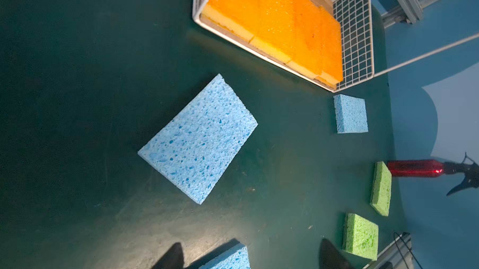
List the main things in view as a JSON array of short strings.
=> ["blue sponges", "green sponges", "orange sponges", "white wire basket", "red-handled object", "dark green table"]
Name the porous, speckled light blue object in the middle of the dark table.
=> a sponge
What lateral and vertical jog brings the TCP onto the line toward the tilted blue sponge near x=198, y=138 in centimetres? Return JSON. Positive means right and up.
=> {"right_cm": -5.3, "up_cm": 1.2}
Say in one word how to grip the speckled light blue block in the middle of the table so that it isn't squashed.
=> Gently
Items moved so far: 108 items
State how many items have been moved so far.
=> 108 items have been moved so far.
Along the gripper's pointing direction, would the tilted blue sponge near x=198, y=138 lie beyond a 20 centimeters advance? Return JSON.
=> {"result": false}
